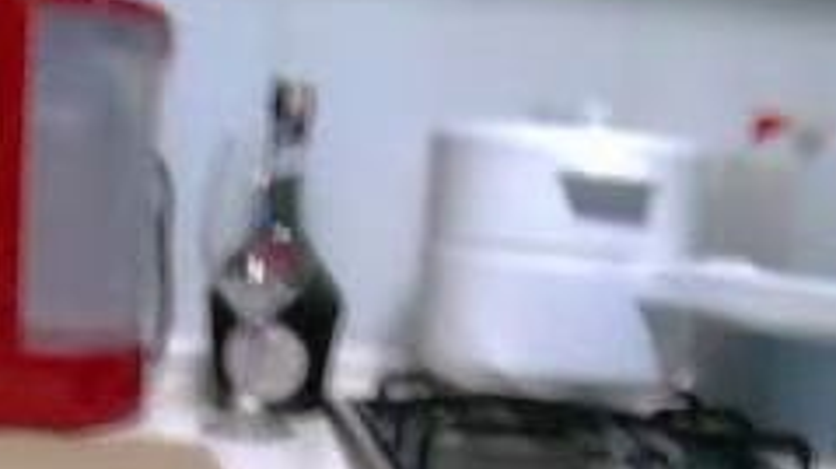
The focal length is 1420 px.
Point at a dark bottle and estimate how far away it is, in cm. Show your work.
Location: (274, 299)
Opposite edges: (276, 82), (276, 411)
Size in the image = 411 - 82 = 329 px
Real size ≈ 21.6 cm
Depth = focal length · real size / size in the image = 1420 · 21.6 / 329 = 93.2 cm
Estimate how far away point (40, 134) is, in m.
0.805
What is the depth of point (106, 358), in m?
0.851
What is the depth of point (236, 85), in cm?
100.4
